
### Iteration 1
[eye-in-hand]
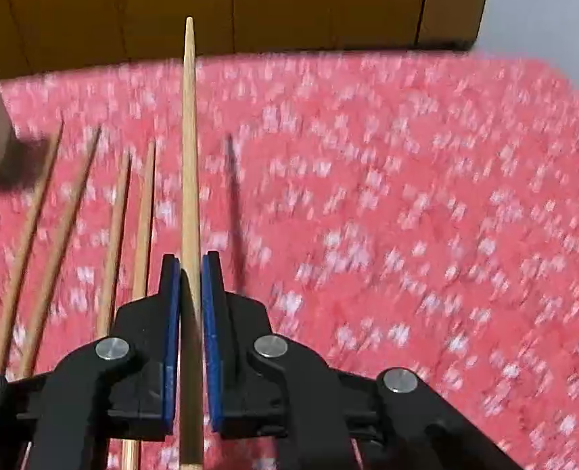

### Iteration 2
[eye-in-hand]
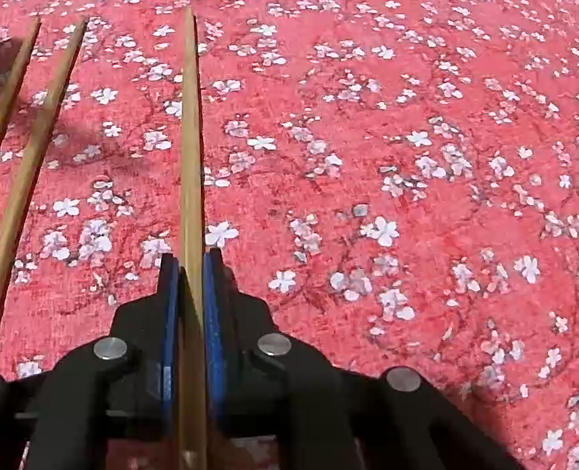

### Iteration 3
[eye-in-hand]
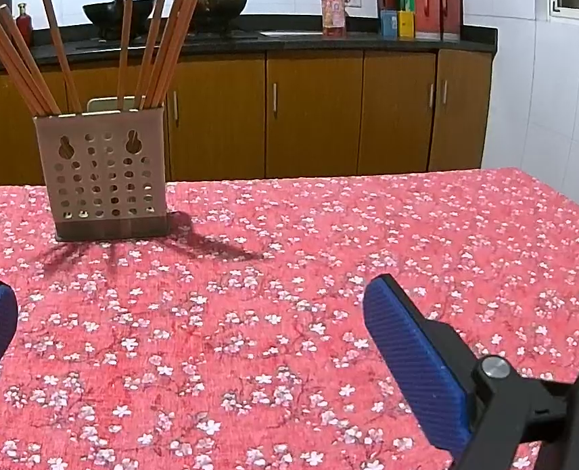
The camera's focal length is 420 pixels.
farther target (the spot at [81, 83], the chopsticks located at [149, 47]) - The spot at [81, 83]
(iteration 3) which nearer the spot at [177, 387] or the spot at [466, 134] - The spot at [177, 387]
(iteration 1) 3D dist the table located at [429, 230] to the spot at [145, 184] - 18.9 centimetres
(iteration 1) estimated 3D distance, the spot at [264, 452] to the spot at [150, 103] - 27.7 centimetres
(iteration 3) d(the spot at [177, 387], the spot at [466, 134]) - 196.1 centimetres
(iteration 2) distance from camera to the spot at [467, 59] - 20.7 centimetres
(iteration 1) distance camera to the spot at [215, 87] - 34.0 centimetres
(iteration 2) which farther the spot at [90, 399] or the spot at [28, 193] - The spot at [28, 193]
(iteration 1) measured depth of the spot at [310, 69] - 37.6 centimetres
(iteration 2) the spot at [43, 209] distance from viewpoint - 13.6 centimetres
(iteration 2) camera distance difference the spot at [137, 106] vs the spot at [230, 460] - 6.4 centimetres
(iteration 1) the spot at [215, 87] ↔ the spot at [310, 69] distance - 9.7 centimetres
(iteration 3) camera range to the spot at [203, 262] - 40.3 centimetres
